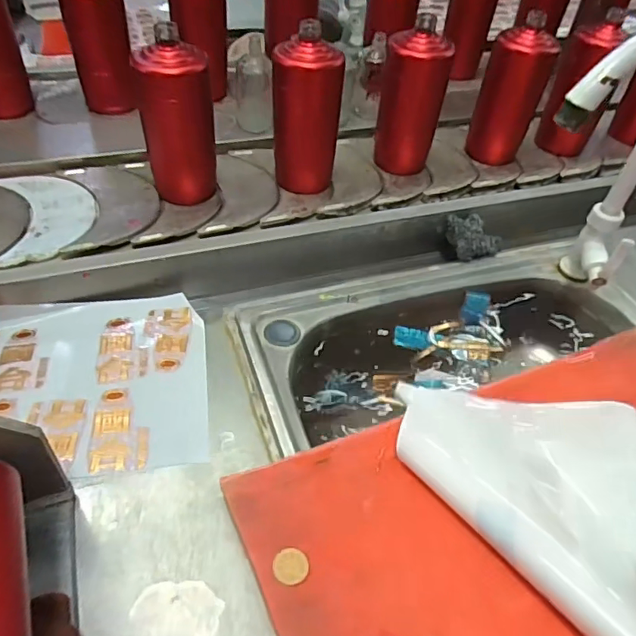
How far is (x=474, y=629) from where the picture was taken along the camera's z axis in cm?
35.8

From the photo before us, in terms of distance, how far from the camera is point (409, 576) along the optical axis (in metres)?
0.381

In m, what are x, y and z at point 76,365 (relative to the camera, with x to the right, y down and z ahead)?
(-0.233, 0.046, 0.505)

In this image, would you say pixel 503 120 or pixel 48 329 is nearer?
pixel 48 329

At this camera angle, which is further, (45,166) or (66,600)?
(45,166)

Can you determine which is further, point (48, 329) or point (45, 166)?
point (45, 166)

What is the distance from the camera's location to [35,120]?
776mm

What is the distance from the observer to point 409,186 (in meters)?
0.714

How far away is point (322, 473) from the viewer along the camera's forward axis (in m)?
0.432

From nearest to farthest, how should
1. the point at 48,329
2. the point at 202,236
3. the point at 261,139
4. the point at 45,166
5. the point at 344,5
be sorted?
the point at 48,329 → the point at 202,236 → the point at 45,166 → the point at 261,139 → the point at 344,5

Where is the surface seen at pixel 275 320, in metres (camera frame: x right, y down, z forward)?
(-0.045, 0.003, 0.564)

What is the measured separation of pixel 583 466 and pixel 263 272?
1.338 ft

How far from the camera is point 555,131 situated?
799 millimetres

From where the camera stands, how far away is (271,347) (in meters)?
0.536

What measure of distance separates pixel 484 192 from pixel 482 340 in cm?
24.1

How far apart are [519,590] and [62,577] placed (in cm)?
32.2

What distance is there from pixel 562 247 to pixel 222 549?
55.3 cm

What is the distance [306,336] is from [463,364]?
0.184m

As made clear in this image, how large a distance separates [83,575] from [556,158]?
0.806m

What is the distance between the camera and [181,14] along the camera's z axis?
754 mm

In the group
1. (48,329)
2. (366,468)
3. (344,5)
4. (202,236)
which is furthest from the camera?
(344,5)

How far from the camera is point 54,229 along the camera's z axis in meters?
0.609

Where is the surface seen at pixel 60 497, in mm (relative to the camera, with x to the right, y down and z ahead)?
(-198, 138, 402)
